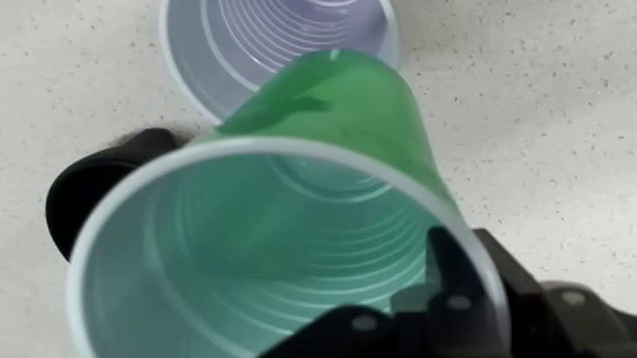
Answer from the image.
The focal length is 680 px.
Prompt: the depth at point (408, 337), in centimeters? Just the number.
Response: 12.3

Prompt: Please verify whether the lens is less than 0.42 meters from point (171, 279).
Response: yes

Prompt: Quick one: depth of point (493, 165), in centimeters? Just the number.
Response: 42.6

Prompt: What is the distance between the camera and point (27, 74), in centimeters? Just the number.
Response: 45.3

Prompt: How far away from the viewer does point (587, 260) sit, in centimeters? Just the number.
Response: 45.6

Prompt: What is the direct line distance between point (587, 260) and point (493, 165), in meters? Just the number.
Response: 0.101

